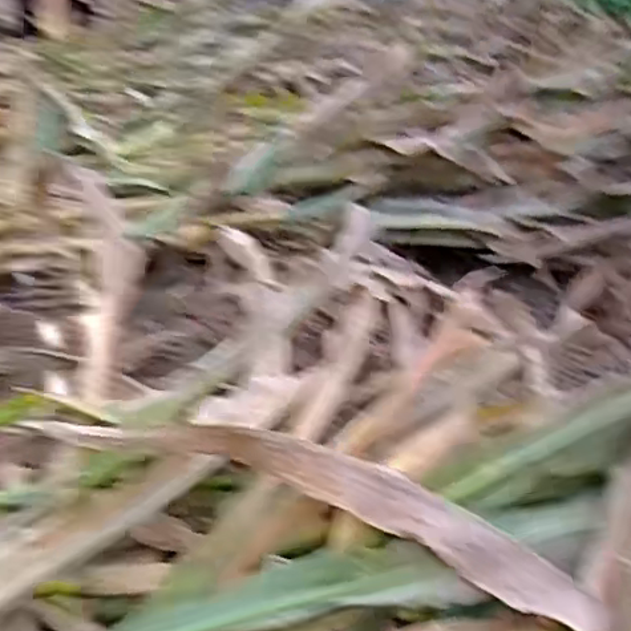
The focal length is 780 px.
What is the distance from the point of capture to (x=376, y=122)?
1955mm

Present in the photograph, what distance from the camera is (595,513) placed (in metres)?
0.668

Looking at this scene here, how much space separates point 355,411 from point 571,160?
127.2cm

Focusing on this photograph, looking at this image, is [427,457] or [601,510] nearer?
[601,510]

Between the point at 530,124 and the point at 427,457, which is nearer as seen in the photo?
the point at 427,457

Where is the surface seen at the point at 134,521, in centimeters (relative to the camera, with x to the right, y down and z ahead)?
(-16.0, 18.4, 69.3)

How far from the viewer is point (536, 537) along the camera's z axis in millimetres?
682

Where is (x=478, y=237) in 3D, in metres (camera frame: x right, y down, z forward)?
(0.369, -0.175, 1.744)

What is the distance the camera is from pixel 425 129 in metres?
1.918

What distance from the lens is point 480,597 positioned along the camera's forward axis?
2.014 ft

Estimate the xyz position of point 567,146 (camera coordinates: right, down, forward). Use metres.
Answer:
(0.607, -0.404, 1.861)

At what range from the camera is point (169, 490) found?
0.715m

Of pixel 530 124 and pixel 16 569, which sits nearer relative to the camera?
pixel 16 569

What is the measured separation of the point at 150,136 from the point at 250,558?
1451mm

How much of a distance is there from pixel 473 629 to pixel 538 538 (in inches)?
3.94

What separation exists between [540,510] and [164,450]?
1.145ft

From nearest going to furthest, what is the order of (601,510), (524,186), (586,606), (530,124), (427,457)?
1. (586,606)
2. (601,510)
3. (427,457)
4. (524,186)
5. (530,124)

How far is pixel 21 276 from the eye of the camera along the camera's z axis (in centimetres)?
163.9

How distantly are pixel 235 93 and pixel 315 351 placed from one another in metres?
1.278

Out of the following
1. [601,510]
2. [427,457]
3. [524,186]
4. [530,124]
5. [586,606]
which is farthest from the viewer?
[530,124]

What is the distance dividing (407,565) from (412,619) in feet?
0.256

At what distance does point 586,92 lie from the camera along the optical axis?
2029mm

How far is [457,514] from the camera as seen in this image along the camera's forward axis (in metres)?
0.642
